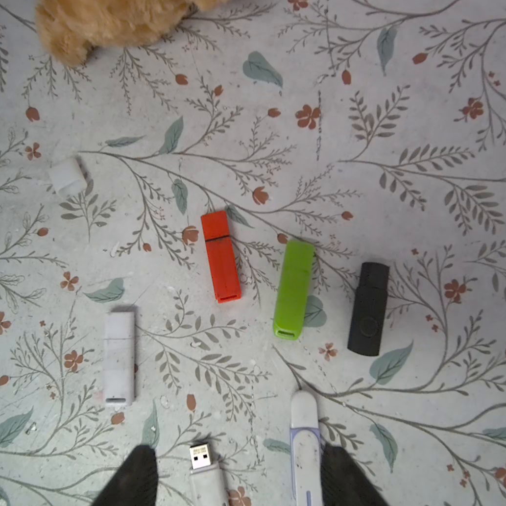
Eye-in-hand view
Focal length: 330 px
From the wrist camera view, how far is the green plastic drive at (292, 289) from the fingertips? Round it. Approx. 13 centimeters
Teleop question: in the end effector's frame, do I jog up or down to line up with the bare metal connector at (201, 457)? Down
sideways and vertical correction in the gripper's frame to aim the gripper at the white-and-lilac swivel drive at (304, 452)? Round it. 4 centimeters to the right and 9 centimeters down
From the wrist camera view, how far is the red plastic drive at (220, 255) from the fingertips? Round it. Approx. 14 centimeters
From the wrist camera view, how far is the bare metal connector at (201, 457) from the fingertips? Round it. Approx. 12 centimeters
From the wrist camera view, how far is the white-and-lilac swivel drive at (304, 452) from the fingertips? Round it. Approx. 12 centimeters
